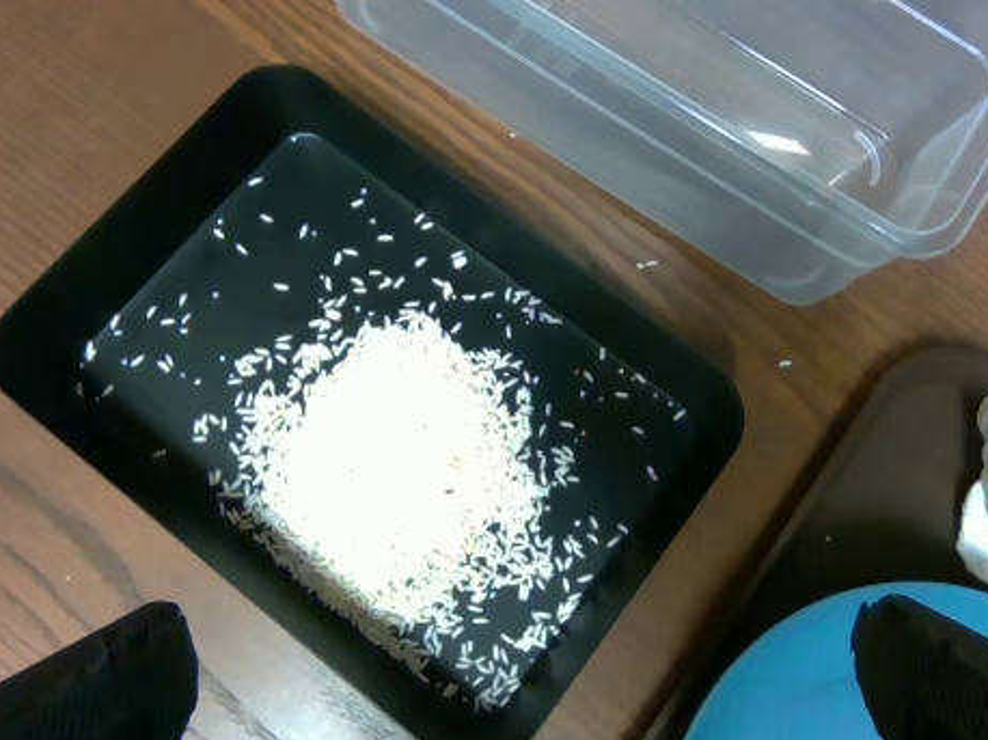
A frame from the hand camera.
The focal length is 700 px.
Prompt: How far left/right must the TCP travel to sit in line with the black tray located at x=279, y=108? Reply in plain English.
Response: That's 0.115 metres to the left.

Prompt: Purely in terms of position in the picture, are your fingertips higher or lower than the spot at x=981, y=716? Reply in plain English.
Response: The fingertips are higher in the picture.

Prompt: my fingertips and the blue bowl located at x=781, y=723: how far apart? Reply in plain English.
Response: roughly 0.251 metres

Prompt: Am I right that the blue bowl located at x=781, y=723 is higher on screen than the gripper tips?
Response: No.

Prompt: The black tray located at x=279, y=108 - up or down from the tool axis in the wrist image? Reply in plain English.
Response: Up, in the camera frame.

